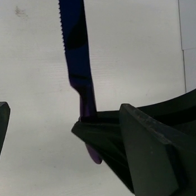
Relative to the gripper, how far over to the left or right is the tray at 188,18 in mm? 233 mm to the right
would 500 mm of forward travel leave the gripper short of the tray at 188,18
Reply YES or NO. NO
